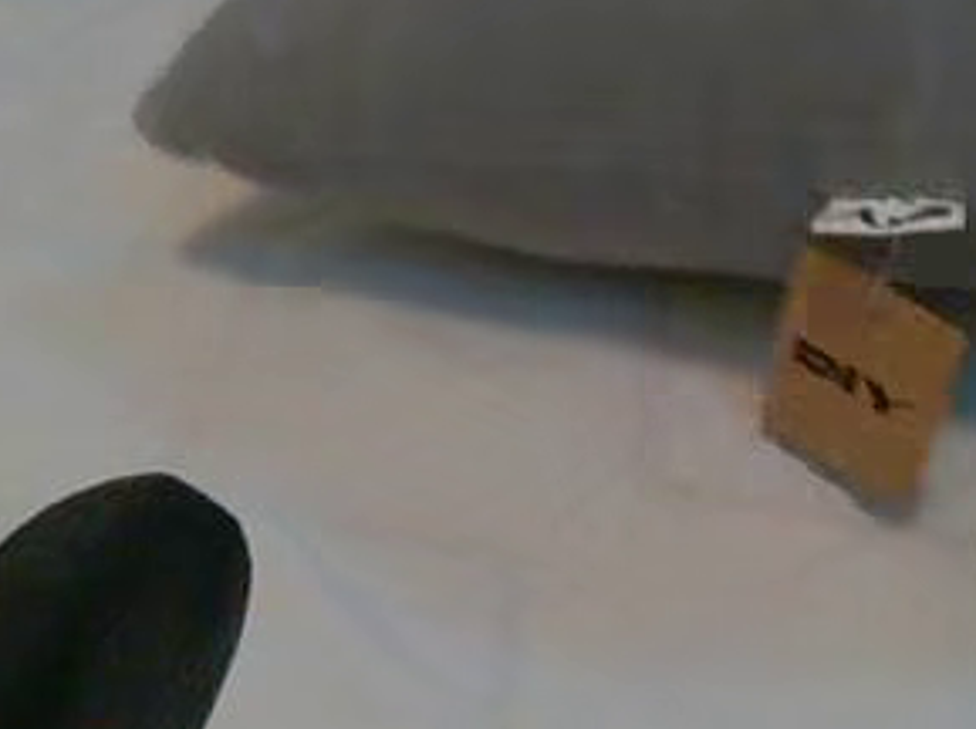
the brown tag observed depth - 289 mm
